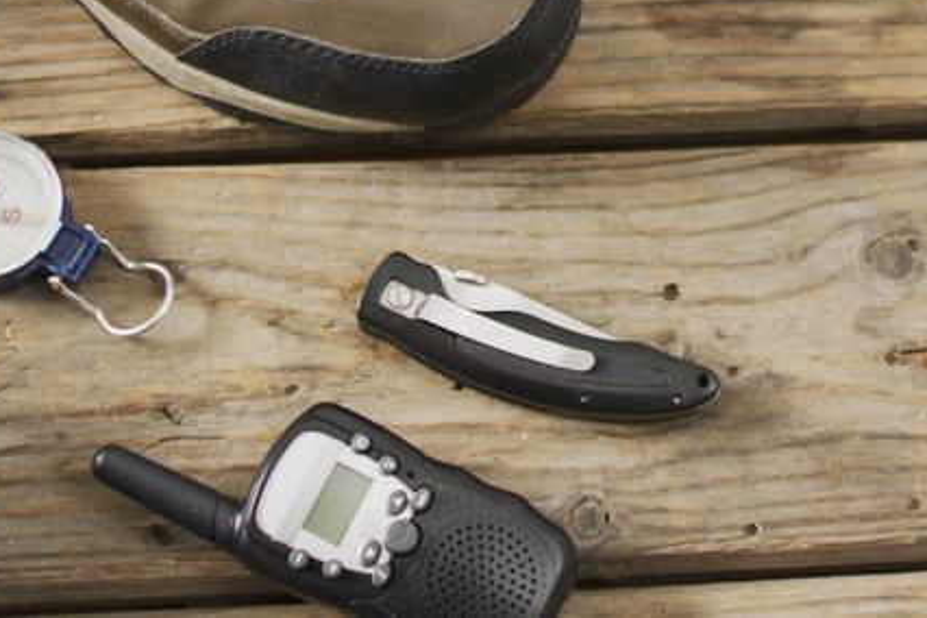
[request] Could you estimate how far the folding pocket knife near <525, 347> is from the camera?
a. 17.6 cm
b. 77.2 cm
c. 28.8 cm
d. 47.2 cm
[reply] b. 77.2 cm
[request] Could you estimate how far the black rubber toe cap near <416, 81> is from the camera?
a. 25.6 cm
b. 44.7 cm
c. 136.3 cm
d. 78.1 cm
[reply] d. 78.1 cm
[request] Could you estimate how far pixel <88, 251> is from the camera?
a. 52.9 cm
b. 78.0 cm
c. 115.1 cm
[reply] b. 78.0 cm
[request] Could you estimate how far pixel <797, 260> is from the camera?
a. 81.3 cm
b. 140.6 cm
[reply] a. 81.3 cm
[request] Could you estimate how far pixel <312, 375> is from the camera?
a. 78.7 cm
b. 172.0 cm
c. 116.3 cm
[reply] a. 78.7 cm
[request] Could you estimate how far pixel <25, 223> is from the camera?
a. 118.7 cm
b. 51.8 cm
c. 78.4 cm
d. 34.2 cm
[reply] c. 78.4 cm
